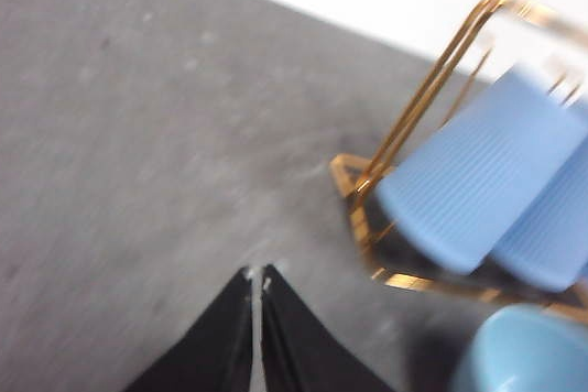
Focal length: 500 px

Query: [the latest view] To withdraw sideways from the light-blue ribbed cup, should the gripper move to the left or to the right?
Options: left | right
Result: left
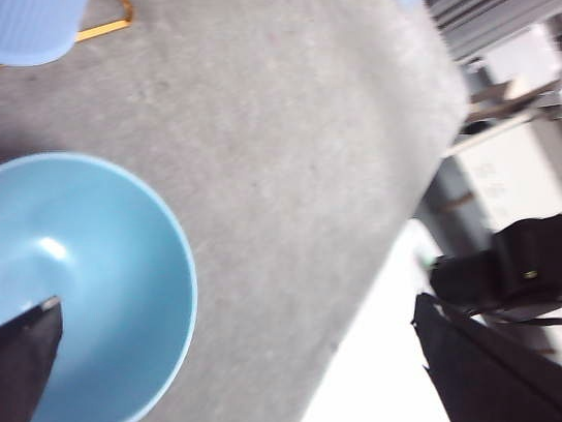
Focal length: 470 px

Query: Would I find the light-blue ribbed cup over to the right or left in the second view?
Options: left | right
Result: left
